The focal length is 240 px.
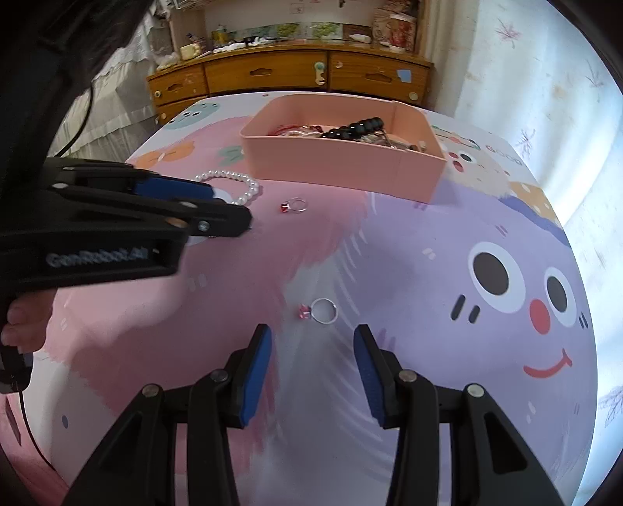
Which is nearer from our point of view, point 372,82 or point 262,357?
point 262,357

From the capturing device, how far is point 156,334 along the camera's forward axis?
0.132 metres

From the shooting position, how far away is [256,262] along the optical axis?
0.161 m

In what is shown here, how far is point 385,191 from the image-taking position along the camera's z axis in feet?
0.635

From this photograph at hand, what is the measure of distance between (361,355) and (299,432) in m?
0.057

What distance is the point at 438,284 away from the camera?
150 mm

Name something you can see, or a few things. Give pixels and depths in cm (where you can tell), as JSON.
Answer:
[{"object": "pearl bracelet", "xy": [237, 182]}, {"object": "red-stone ring", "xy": [292, 206]}, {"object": "pink-stone ring", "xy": [319, 311]}, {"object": "pink box", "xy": [343, 164], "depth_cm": 17.9}, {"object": "wooden dresser", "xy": [292, 74], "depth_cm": 62.3}]

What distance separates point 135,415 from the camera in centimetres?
4.7

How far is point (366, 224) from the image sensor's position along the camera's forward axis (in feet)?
0.583

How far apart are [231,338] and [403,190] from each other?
0.578ft

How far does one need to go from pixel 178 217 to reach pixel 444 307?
0.160m

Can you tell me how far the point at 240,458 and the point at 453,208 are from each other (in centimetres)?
25.4

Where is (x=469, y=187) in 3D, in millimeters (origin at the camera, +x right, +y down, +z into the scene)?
(172, -88, 209)

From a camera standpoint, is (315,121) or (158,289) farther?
(315,121)

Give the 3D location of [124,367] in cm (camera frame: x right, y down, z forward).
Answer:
(-13.2, 7.0, 11.8)

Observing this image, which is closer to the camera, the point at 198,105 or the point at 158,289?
the point at 158,289

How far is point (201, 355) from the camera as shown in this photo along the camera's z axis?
127mm

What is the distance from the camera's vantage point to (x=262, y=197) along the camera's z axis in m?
0.196
